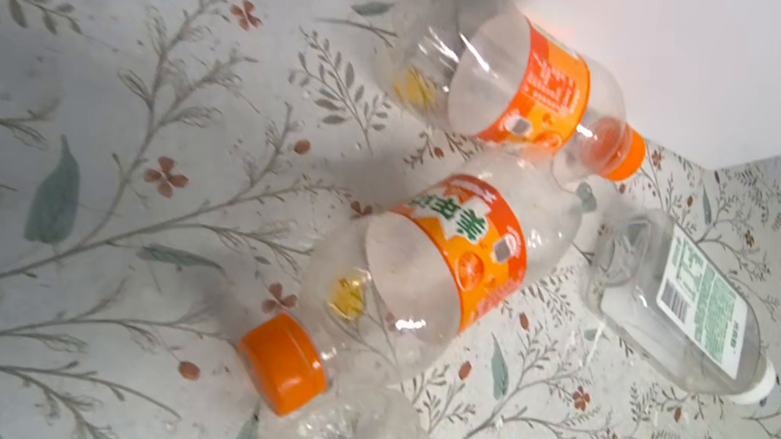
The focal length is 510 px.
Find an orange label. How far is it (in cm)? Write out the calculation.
Pixel: (460, 213)
Opposite edges: (438, 183), (502, 299)
Span in pixels = √((502 - 438)² + (299 - 183)²) = 132 px
Real span ≈ 5.1 cm
Depth = focal length · real span / span in pixels = 510 · 5.1 / 132 = 19.7 cm
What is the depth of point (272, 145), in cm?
21.8
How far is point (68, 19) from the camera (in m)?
0.182
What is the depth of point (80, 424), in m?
0.172
